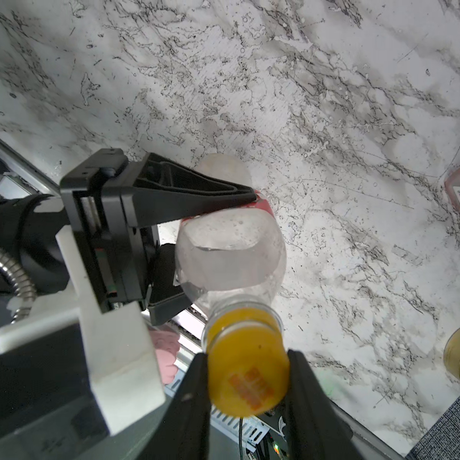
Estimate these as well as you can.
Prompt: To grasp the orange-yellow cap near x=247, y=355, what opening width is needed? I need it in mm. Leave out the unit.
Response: 26

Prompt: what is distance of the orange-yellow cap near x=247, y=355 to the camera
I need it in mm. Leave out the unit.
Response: 81

